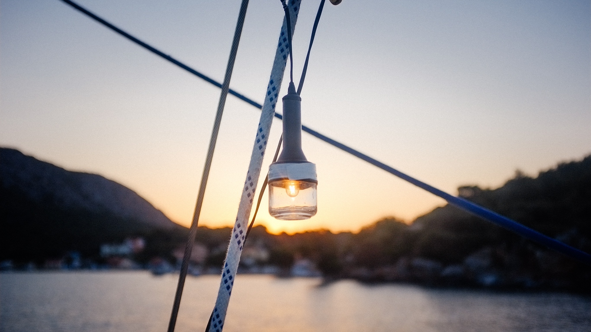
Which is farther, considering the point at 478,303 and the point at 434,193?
the point at 478,303

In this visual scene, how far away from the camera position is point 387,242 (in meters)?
79.4

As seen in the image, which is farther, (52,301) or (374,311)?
(52,301)

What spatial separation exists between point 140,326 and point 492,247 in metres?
48.9

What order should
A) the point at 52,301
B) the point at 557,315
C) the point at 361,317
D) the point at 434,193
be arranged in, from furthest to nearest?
1. the point at 52,301
2. the point at 361,317
3. the point at 557,315
4. the point at 434,193

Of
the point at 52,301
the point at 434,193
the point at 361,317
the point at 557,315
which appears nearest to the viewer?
the point at 434,193

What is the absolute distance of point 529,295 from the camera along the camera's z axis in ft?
179

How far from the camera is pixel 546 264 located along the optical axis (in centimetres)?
5806

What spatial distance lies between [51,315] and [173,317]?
218 feet

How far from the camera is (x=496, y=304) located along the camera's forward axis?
5150 centimetres

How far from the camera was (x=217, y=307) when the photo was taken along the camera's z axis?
4.52ft

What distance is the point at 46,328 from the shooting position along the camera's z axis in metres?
47.7

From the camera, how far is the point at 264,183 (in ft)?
5.09

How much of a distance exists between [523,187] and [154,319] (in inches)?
2135

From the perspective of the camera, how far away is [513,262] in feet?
201

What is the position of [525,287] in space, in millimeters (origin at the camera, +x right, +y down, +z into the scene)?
(31874, 16853, 59250)

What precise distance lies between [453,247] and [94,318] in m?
52.6

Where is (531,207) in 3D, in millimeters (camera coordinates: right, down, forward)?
(31254, 5529, 56500)

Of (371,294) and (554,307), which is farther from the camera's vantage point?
(371,294)

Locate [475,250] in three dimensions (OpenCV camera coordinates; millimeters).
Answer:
(27717, 12943, 65625)

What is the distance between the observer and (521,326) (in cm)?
3966

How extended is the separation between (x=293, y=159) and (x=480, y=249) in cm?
7023

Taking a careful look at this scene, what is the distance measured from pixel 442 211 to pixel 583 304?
99.9 ft
